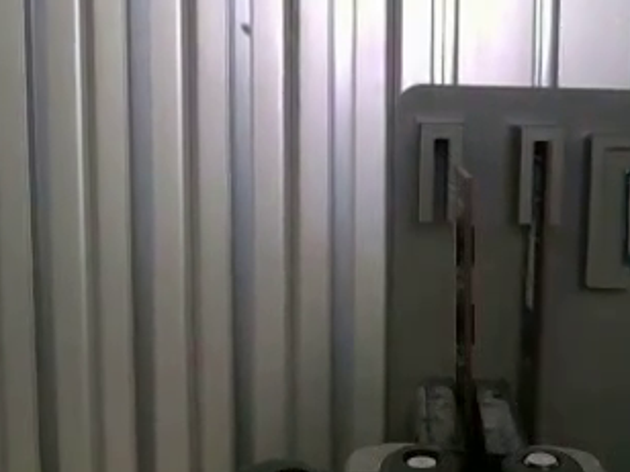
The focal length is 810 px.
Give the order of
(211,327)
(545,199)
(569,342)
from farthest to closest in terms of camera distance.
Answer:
(211,327) → (569,342) → (545,199)

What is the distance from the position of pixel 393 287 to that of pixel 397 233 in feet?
0.069

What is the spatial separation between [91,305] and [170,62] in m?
0.102

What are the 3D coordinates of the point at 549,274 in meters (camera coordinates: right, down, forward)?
(0.090, 0.015, 0.306)

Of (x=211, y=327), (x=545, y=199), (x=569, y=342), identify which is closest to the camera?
(x=545, y=199)

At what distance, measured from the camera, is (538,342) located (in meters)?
0.309

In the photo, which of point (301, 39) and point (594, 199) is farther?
point (301, 39)

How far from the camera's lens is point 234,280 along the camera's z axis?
0.329 m

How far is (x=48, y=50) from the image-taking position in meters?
0.322

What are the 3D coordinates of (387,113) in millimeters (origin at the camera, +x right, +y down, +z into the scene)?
(29, -48, 311)

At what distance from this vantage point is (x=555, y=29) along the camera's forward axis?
29.9 cm

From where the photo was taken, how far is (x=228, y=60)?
0.315 m

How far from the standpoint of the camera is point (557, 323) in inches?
12.15

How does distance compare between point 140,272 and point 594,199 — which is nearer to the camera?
point 594,199

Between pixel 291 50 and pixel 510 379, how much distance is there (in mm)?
154

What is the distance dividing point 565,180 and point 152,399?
0.612 feet

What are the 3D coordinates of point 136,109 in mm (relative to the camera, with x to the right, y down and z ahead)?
(-69, -50, 322)

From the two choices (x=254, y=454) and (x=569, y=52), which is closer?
(x=569, y=52)

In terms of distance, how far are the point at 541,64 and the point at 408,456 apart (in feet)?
0.697

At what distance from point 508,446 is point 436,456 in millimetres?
12

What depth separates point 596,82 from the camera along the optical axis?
0.299 metres

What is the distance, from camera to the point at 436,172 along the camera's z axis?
28.9cm

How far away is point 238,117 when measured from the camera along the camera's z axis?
0.318 m
